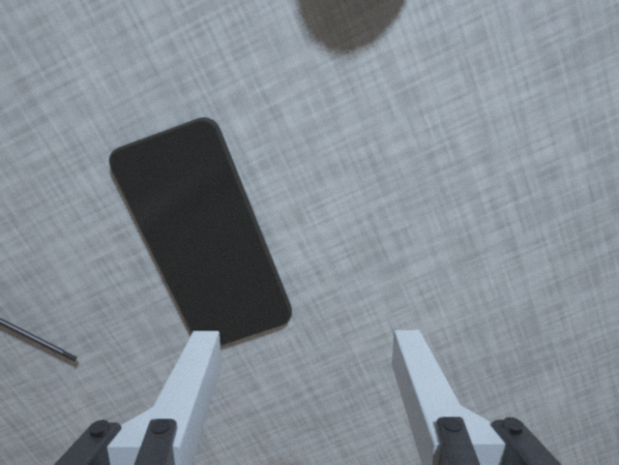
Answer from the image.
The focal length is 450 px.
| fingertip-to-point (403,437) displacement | right by 7.7 centimeters, down by 17.9 centimeters and forward by 14.9 centimeters |
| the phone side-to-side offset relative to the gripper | left by 6.7 centimeters |
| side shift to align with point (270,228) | left by 2.4 centimeters |
